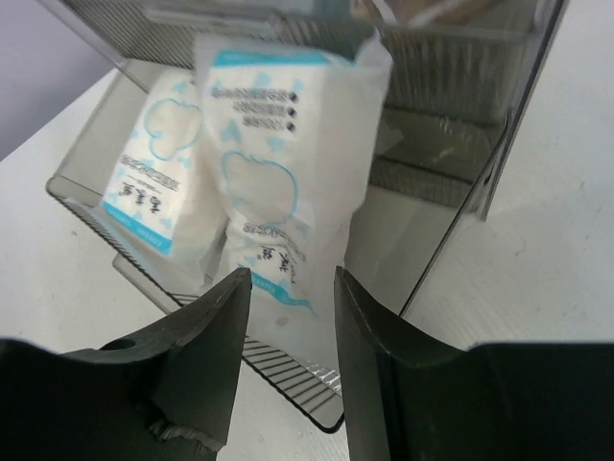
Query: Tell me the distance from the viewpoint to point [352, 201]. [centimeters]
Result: Approximately 16.1 centimeters
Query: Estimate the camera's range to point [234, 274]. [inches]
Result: Approximately 5.4 inches
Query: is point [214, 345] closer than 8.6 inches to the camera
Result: Yes
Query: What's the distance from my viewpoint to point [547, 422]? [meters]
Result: Approximately 0.030 meters
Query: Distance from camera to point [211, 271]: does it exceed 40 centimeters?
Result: No
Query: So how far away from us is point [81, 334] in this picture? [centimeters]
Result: Approximately 33.2 centimeters
